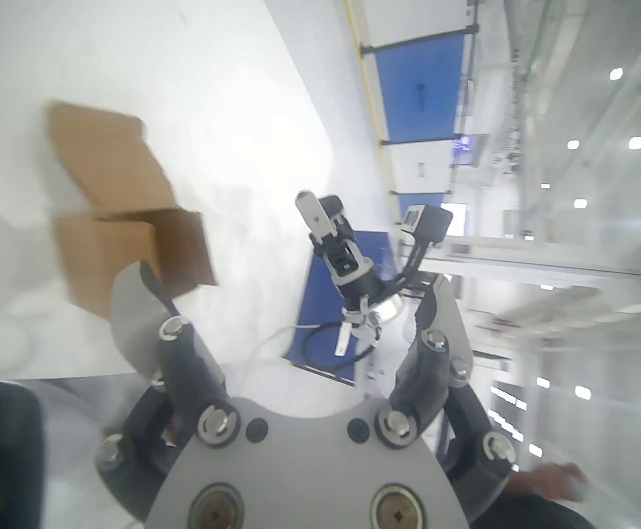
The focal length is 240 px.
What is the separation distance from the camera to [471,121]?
480.4 cm

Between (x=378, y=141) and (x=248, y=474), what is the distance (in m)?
4.21

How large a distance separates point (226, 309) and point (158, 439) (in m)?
0.33

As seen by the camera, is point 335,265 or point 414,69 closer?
point 335,265

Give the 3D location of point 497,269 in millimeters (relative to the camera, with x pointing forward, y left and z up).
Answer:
(5050, -4030, -116)

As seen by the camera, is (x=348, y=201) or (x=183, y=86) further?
(x=348, y=201)

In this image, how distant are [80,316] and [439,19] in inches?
134.04

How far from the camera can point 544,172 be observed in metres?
4.81

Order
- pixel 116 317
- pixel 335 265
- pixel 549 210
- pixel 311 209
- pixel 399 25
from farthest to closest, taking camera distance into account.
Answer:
pixel 549 210 > pixel 399 25 > pixel 335 265 > pixel 311 209 > pixel 116 317

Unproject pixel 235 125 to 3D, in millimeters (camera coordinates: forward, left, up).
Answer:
(368, 118, 216)

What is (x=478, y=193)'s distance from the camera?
18.793ft

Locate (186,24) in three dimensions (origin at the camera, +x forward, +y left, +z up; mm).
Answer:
(273, 156, 298)

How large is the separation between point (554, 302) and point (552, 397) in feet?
7.40

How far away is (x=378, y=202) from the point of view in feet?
13.37

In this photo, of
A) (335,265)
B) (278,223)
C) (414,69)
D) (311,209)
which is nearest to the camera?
(311,209)

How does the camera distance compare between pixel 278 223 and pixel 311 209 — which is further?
pixel 278 223

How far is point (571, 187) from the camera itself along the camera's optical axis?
13.923ft

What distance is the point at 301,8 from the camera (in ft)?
5.12

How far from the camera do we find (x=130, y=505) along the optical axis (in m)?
0.05

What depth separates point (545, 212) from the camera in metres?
4.87

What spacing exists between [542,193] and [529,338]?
3707 millimetres

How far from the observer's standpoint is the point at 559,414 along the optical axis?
15.820 ft

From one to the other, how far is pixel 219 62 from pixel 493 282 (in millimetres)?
7161
